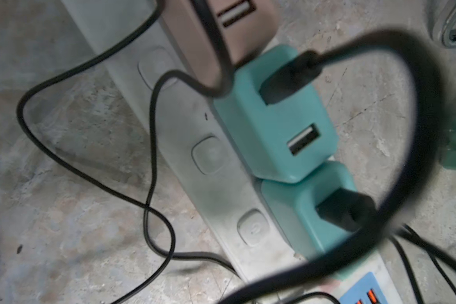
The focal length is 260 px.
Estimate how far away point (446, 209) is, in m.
0.218
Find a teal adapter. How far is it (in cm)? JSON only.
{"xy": [276, 119], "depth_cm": 8.6}
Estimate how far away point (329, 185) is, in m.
0.095
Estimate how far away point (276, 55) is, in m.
0.084
